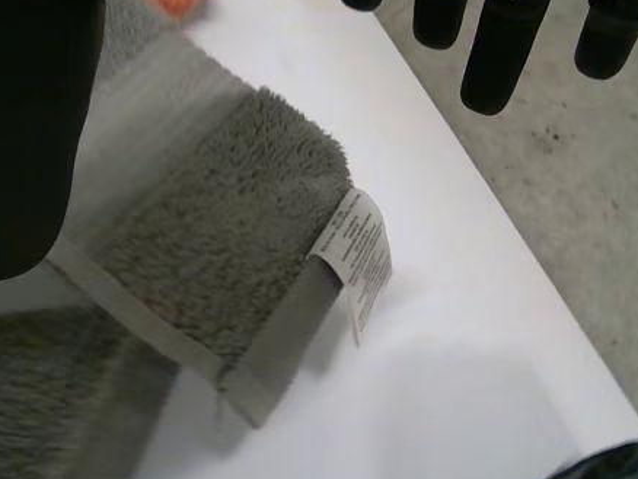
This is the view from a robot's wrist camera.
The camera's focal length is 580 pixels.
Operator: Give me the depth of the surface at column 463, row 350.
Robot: ~32.3 centimeters.
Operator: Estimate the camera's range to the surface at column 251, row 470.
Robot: ~17.9 centimeters.
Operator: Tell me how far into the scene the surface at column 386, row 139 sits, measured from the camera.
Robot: ~42.9 centimeters.
